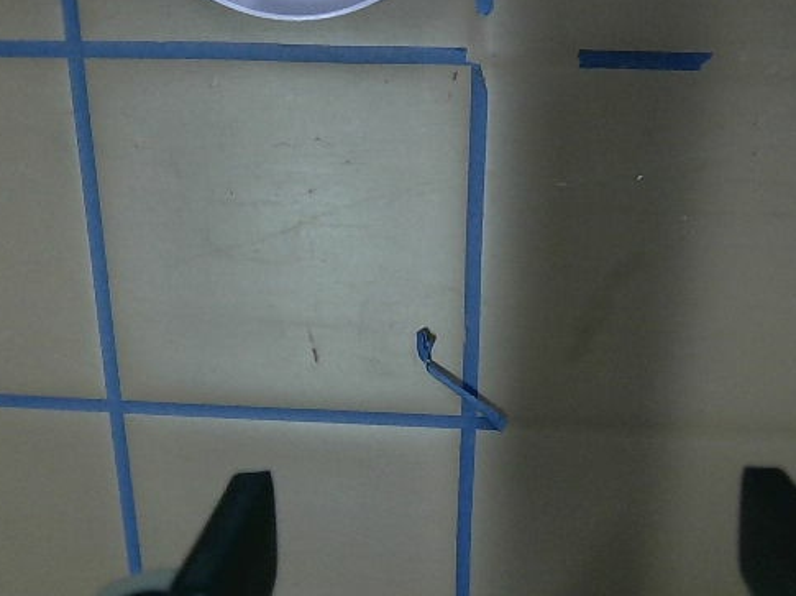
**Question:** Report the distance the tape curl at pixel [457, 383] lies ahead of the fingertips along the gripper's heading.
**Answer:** 32.7 centimetres

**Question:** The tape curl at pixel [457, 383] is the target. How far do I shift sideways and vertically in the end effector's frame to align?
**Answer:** 1.0 centimetres left, then 9.4 centimetres down

